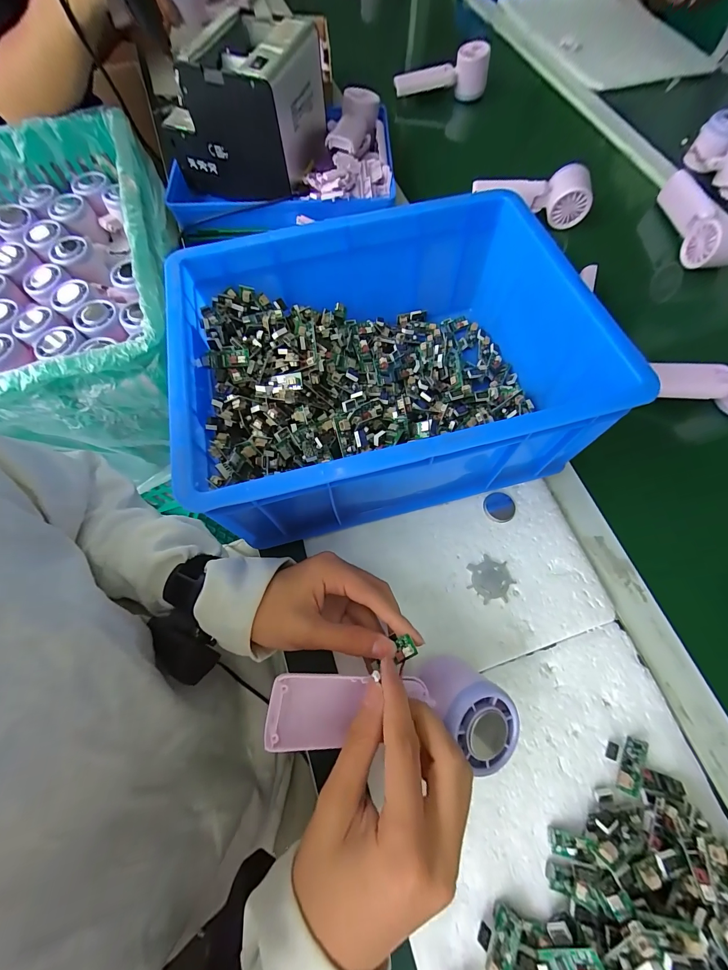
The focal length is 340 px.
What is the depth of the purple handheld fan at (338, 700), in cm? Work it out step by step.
Edges: (270, 694), (519, 722)
Actual size ≈ 17.3 cm
Size in the image = √((519 − 270)² + (722 − 694)²) = 251 px
Depth = focal length × actual size ÷ size in the image = 340 × 17.3 ÷ 251 = 23.4 cm
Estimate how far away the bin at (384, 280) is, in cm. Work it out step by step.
Edges: (171, 482), (656, 378)
Actual size ≈ 46.2 cm
Size in the image = √((656 − 171)² + (482 − 378)²) = 496 px
Depth = focal length × actual size ÷ size in the image = 340 × 46.2 ÷ 496 = 31.7 cm
